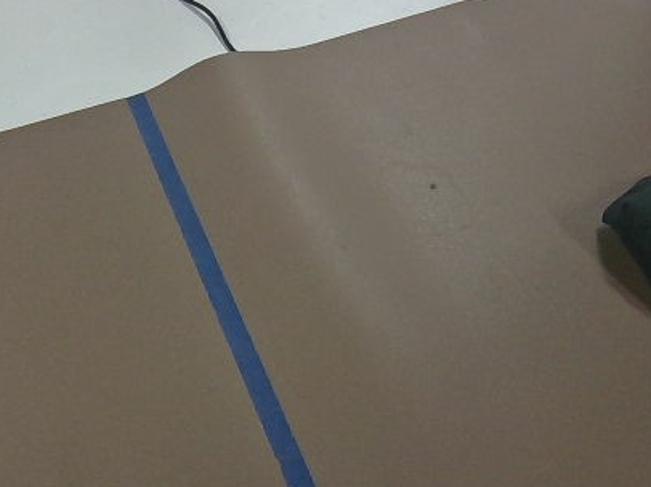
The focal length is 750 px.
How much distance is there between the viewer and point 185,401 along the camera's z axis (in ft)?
1.019

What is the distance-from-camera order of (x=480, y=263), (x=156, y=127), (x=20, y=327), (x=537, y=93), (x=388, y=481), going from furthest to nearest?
1. (x=537, y=93)
2. (x=156, y=127)
3. (x=480, y=263)
4. (x=20, y=327)
5. (x=388, y=481)

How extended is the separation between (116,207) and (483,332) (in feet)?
0.598

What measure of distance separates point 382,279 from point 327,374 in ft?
0.177

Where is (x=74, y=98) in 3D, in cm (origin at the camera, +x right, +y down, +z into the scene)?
(-18.3, -10.6, 53.0)

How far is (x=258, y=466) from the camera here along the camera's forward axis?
0.299 metres

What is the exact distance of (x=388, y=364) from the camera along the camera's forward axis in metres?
0.326

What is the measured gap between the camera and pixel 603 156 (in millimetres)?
398

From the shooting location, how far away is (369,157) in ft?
1.267

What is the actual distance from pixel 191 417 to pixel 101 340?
0.054 m

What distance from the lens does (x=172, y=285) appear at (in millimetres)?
338

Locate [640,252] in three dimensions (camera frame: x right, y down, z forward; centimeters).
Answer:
(14.7, 0.4, 36.0)

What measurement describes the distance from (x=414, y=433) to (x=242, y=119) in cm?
18.4

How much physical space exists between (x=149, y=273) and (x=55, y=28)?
1.053ft

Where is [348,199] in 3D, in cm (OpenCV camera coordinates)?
(1.1, -2.2, 37.1)

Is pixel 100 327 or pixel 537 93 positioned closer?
pixel 100 327

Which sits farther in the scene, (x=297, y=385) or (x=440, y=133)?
(x=440, y=133)

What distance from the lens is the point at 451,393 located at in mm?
321

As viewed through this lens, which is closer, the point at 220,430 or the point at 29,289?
the point at 220,430

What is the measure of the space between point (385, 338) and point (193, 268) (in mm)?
93

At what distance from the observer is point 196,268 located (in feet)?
1.129

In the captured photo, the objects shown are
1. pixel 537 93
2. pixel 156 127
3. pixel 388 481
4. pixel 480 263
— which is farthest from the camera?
pixel 537 93

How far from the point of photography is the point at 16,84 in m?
0.533
